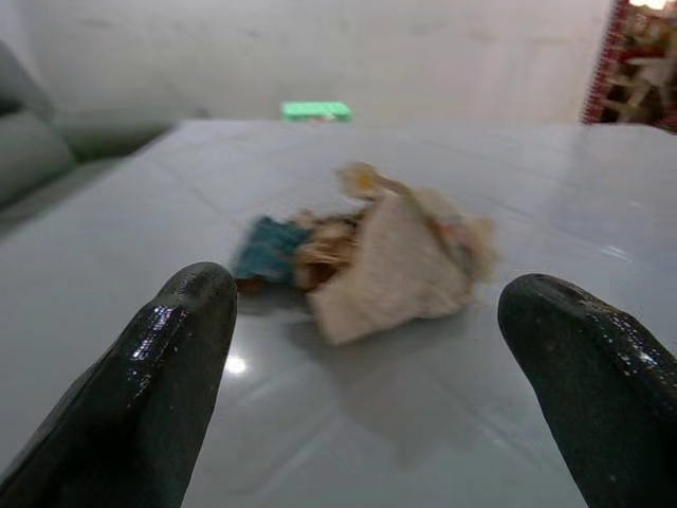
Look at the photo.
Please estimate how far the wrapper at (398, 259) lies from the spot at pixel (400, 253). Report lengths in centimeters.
0.4
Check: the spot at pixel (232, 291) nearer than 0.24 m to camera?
Yes.
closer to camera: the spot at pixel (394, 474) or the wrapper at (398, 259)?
spot at pixel (394, 474)
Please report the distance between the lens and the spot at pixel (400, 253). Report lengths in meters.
0.225
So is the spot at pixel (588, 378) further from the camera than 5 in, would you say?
No.
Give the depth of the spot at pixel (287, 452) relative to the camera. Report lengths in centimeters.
17.6
